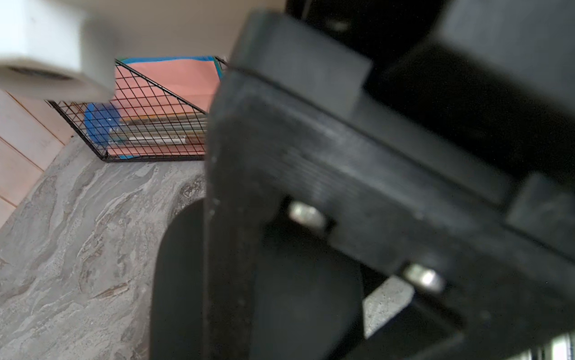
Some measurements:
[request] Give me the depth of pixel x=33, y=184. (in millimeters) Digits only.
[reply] 509
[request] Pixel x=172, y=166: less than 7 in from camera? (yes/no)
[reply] No.
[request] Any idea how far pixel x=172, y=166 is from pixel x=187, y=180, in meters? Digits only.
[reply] 0.041
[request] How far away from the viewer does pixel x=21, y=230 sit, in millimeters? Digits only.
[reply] 429
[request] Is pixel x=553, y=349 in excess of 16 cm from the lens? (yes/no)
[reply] Yes.
